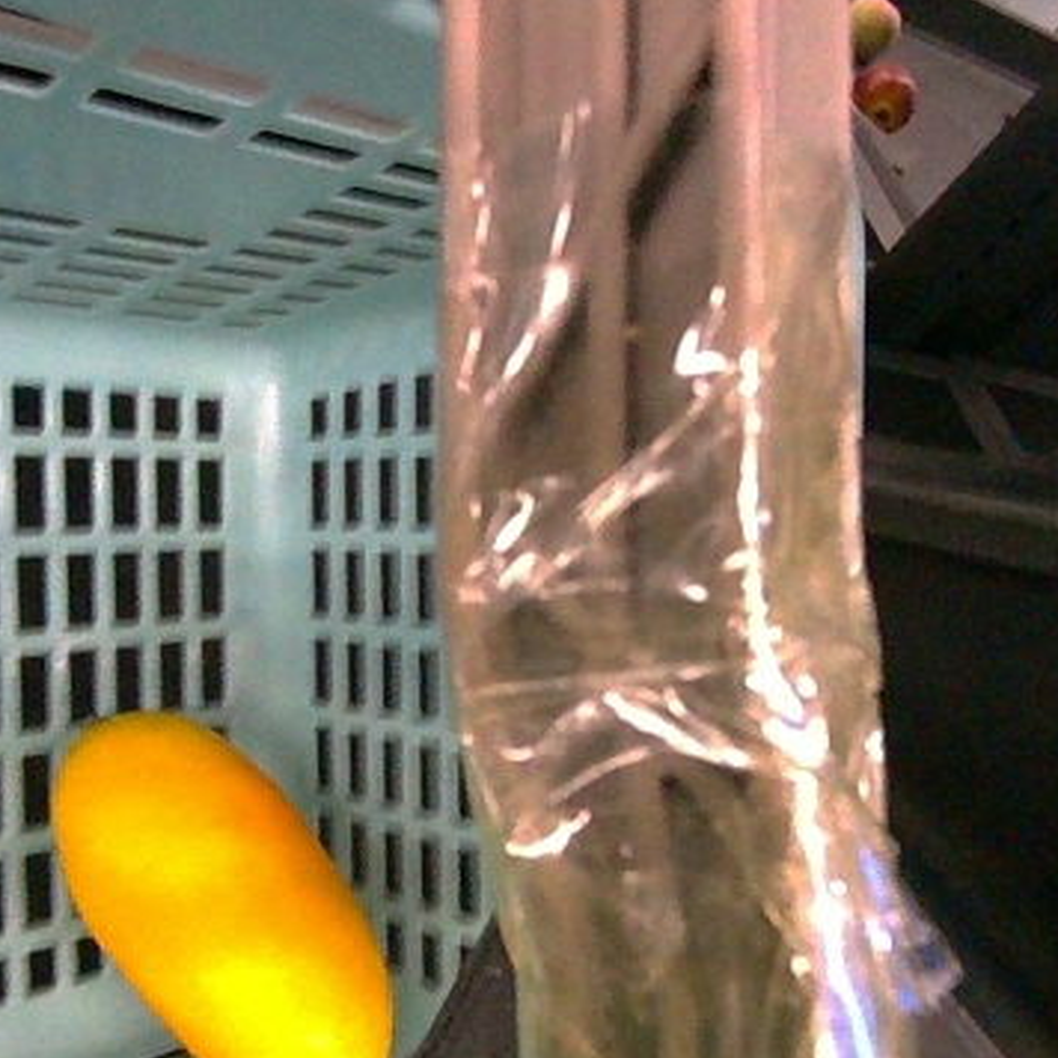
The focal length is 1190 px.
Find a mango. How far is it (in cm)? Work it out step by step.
Location: (221, 919)
Edge pixels: (137, 993), (319, 845)
Size in pixels = √((319 − 137)² + (993 − 845)²) = 235 px
Physical size ≈ 5.4 cm
Depth = focal length × physical size ÷ size in pixels = 1190 × 5.4 ÷ 235 = 27.3 cm
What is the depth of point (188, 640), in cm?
35.3
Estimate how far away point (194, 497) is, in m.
0.354
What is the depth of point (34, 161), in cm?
21.3
